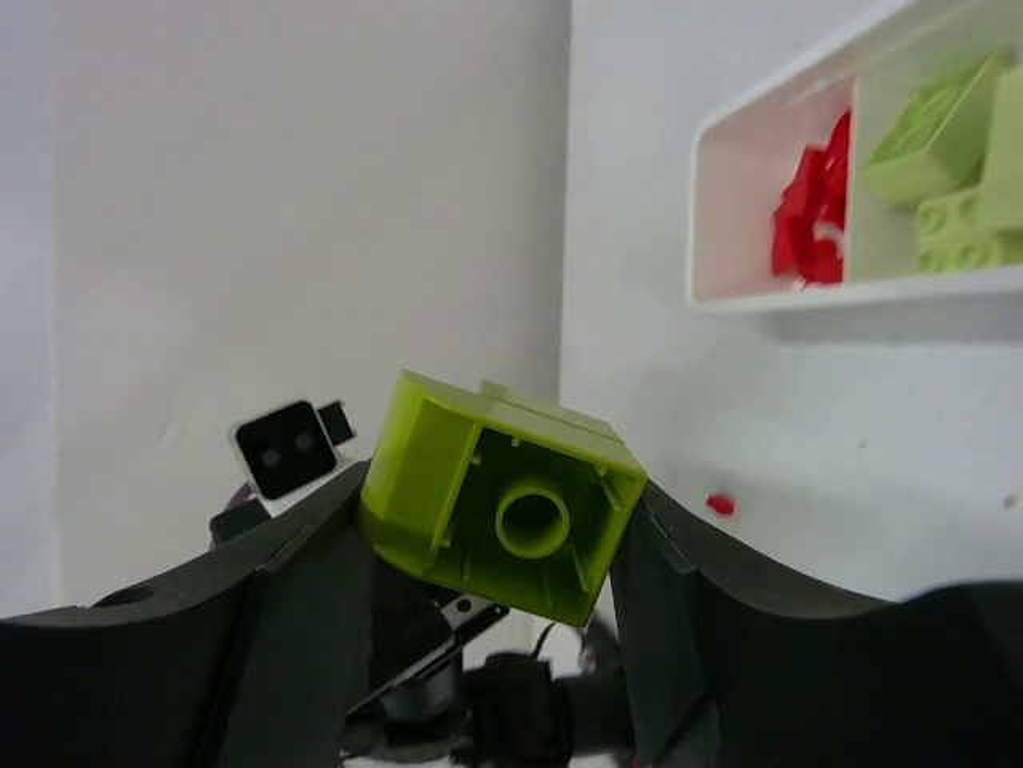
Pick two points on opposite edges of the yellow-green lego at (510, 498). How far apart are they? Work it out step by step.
True span ≈ 4.7 cm
Opposite edges: (377, 453), (620, 536)
Span in the image = √((620 − 377)² + (536 − 453)²) = 257 px
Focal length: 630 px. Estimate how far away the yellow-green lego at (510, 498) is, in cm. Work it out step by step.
Distance from the camera = focal length × true span / span in the image = 630 × 4.7 / 257 = 11.5 cm
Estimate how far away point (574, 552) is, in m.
0.118
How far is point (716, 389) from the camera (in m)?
0.411
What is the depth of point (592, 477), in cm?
11.7
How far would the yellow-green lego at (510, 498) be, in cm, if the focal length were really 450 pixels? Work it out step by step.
Distance from the camera = focal length × true span / span in the image = 450 × 4.7 / 257 = 8.2 cm
